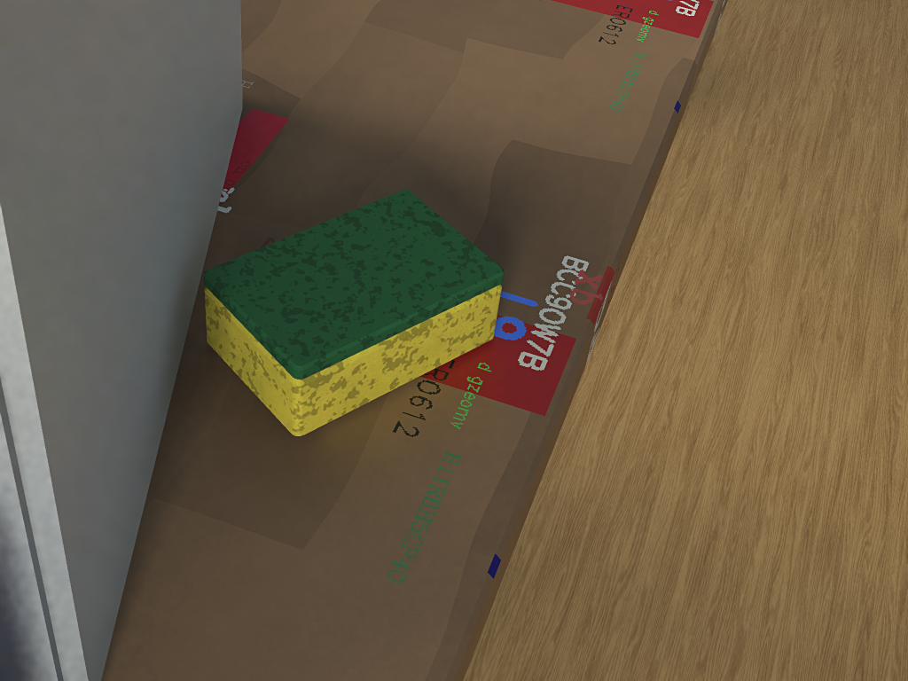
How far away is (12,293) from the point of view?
23.7cm

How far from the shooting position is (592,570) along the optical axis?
153.6 cm

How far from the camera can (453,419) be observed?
1.412 feet

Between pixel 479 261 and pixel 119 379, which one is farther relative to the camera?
pixel 479 261

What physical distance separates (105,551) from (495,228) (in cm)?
22.7

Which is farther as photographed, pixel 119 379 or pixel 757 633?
pixel 757 633

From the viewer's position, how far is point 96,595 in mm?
331

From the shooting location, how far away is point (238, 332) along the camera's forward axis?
418 millimetres

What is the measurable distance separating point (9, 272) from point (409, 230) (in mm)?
226

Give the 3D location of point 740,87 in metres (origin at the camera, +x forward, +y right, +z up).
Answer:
(2.388, 0.542, 0.478)

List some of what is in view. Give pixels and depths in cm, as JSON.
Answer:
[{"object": "sponge", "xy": [350, 309], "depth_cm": 41.6}]

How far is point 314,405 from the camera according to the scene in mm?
410

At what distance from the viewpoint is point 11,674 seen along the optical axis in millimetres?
322

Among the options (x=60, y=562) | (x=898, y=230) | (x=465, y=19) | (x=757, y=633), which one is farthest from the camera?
(x=898, y=230)

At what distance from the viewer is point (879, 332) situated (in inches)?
75.23

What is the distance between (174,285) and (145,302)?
4.7 centimetres

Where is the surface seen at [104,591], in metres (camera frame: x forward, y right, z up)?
(0.341, -0.094, -0.068)

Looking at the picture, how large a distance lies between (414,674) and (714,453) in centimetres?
138.7
